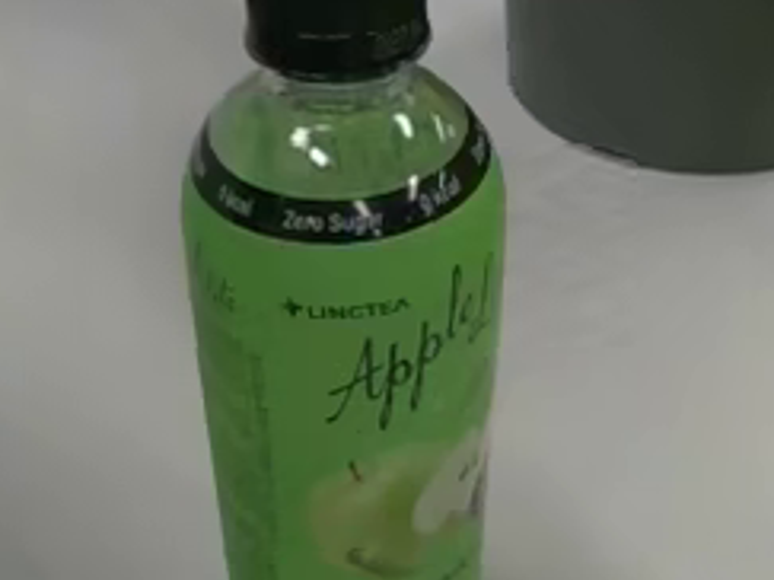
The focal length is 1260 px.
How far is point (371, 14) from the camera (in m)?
0.204
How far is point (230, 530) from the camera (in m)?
0.286
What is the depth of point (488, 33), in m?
0.601
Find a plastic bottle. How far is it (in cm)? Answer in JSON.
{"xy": [342, 237], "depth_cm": 21.6}
